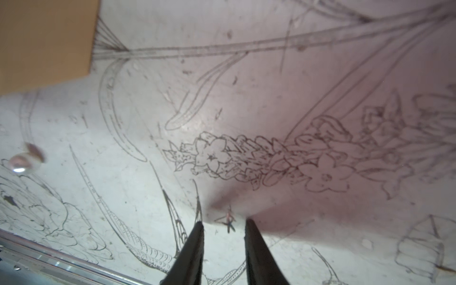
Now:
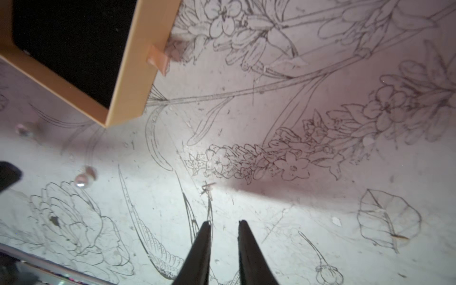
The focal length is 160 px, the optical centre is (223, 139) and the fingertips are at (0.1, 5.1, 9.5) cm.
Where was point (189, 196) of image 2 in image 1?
[171, 194]
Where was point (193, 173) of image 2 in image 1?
[176, 168]
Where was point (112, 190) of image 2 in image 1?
[70, 176]
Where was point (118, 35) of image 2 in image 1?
out of view
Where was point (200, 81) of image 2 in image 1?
[186, 16]
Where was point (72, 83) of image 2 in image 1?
out of view
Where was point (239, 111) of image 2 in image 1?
[254, 82]
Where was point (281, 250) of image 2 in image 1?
[285, 261]
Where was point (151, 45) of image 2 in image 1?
out of view
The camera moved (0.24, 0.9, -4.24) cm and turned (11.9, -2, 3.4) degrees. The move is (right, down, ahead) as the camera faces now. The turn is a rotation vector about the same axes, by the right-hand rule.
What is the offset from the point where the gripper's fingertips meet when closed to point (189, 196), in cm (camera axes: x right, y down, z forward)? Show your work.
In image 1: (171, 194)
Lens distortion: small
Without the rotation = (171, 194) rotated by (-11.9, 2, -3.4) degrees = (177, 237)
Parallax in y = 237 - 196 = 41 px
Pixels from centre = 237 - 139 = 98 px
Depth = (focal length * move down - pixels from centre * move ahead) / parallax = (160 * 0.9 - 98 * (-4.24)) / 41 = (144 - (-415.52)) / 41 = 559.52 / 41 = 13.6 cm
Right of the camera ~ -3.0 cm
Down from the camera ~ 4.5 cm
From the fingertips = (right, down, depth) - fingertips = (-3.0, 4.5, 13.6) - (0.1, 5.1, 9.5) = (-3.1, -0.6, 4.1) cm
Would closing now pinch that exact spot? no
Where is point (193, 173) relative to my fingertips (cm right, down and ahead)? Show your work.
In image 1: (176, 168)
Lens distortion: small
Without the rotation = (176, 168) rotated by (-11.9, 2, -3.4) degrees = (182, 207)
Parallax in y = 207 - 173 = 34 px
Pixels from centre = 207 - 139 = 68 px
Depth = (focal length * move down - pixels from centre * move ahead) / parallax = (160 * 0.9 - 68 * (-4.24)) / 34 = (144 - (-288.32)) / 34 = 432.32 / 34 = 12.7 cm
Right of the camera ~ -2.4 cm
Down from the camera ~ 2.5 cm
From the fingertips = (right, down, depth) - fingertips = (-2.4, 2.5, 12.7) - (0.1, 5.1, 9.5) = (-2.5, -2.6, 3.2) cm
Would closing now pinch that exact spot? no
